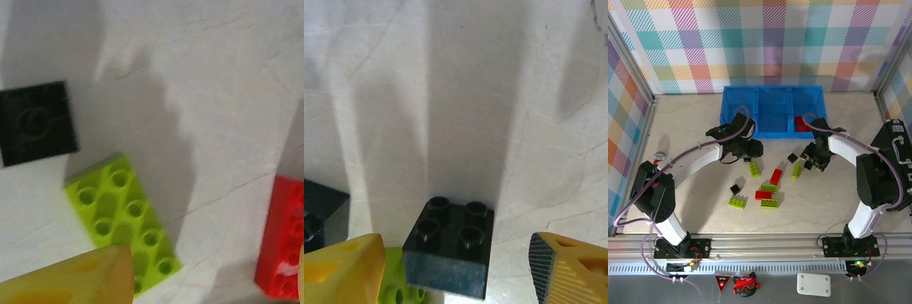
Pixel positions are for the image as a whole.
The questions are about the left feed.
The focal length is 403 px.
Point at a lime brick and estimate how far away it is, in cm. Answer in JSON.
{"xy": [123, 219], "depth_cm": 18.6}
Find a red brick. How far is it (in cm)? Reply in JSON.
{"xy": [297, 235], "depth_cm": 21.4}
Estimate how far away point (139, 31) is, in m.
0.205
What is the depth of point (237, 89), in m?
0.224
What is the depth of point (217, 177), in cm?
22.2
